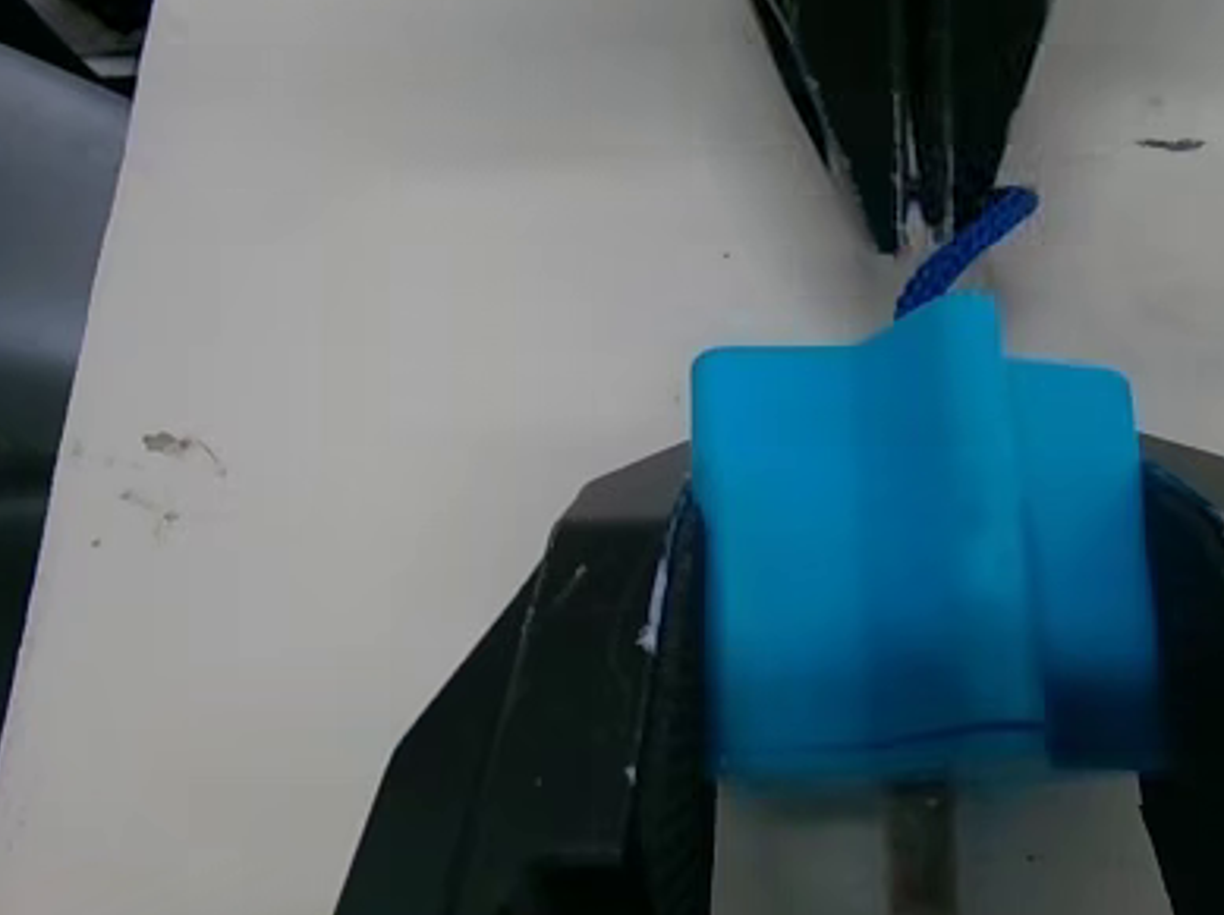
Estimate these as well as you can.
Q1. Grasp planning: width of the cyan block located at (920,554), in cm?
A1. Just about 2.9cm.

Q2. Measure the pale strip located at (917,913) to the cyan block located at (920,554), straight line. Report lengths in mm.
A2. It's about 31mm.

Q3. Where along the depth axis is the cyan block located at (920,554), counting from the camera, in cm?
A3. Depth: 7.8cm.

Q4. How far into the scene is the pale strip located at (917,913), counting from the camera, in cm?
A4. That's 9.0cm.

